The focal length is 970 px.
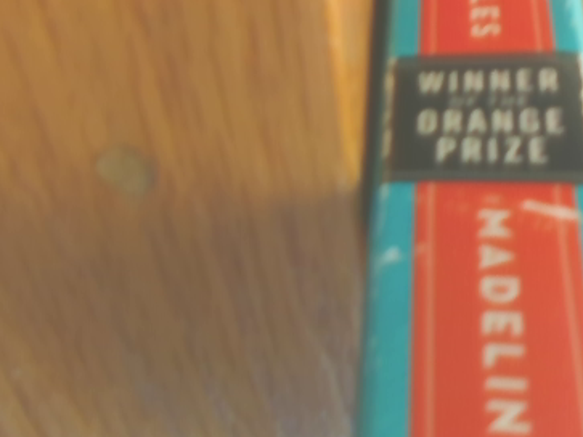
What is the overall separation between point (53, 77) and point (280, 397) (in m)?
0.057

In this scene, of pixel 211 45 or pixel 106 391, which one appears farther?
pixel 106 391

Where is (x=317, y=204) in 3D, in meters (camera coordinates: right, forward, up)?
(0.003, 0.109, 0.002)

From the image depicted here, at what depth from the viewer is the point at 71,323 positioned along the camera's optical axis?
5.20 inches

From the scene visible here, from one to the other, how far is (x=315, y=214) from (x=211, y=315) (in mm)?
24

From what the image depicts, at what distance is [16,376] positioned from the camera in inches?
5.70

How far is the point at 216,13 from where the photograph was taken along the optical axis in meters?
0.094

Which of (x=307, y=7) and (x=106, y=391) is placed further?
(x=106, y=391)

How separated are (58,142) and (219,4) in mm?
27

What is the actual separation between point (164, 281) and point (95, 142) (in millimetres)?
23

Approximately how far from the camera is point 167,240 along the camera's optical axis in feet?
0.382

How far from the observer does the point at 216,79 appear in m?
0.099

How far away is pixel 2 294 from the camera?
131 millimetres

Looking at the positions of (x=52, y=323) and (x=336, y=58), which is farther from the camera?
(x=52, y=323)

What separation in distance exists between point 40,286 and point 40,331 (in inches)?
0.39

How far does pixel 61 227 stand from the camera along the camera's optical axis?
11.8 centimetres

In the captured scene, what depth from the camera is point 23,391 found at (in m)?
0.147

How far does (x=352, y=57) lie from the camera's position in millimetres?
104

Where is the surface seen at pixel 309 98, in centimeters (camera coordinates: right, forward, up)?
(0.2, 9.9, 1.2)

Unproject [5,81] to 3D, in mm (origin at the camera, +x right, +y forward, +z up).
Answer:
(-31, 104, 15)
